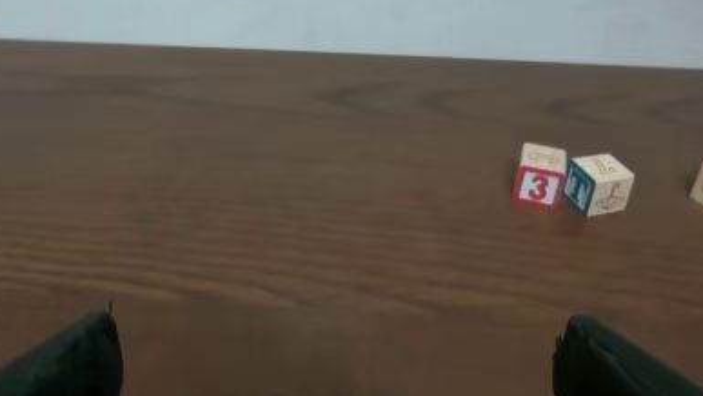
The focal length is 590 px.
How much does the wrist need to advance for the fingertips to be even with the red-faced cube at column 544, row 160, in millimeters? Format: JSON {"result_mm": 280}
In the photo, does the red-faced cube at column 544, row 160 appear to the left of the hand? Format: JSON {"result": false}
